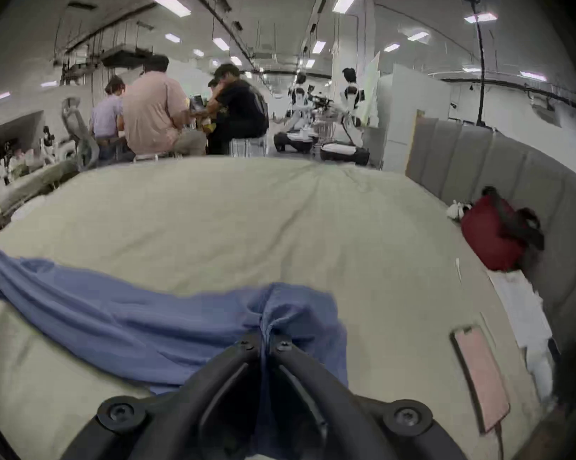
Q: Compute the depth of the spot at [173, 111] in camera coordinates. No need to be exact.
A: 120 cm
Q: If I'm looking through this camera, how far away is the spot at [378, 196]? No need to be exact.
A: 54 cm
Q: How distant is the spot at [358, 162] from the spot at [268, 272]? No need to be exact.
A: 280 cm
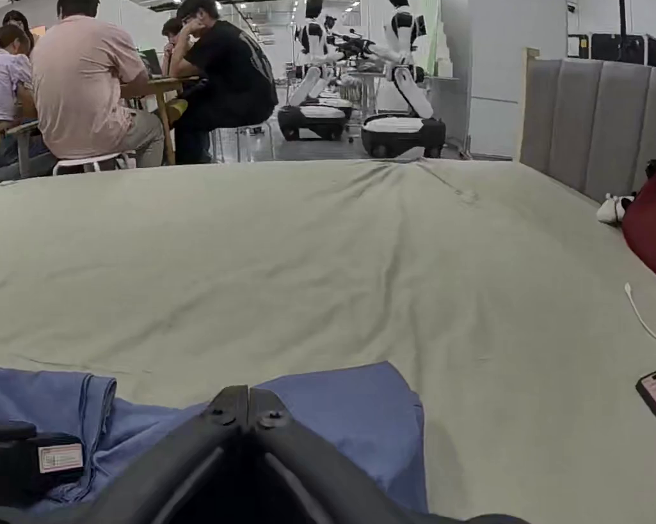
Q: Compute the depth of the spot at [438, 315] in camera coordinates. No need to be exact.
A: 39 cm
Q: If I'm looking through this camera, how far away is the spot at [87, 298]? No need to be exact.
A: 37 cm
Q: How distant is the spot at [64, 149] from the spot at [72, 102]? No need to be exact.
A: 20 cm
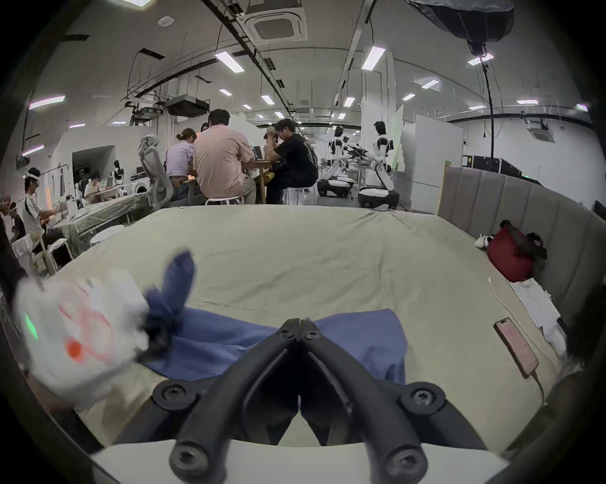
Q: Compute the depth of the spot at [231, 225] in camera coordinates. No need to be exact.
A: 64 cm
Q: If I'm looking through this camera, how far away is the spot at [263, 222]? No need to be exact.
A: 66 cm
Q: How distant is the spot at [202, 142] from the spot at [231, 225]? No need to be exact.
A: 108 cm
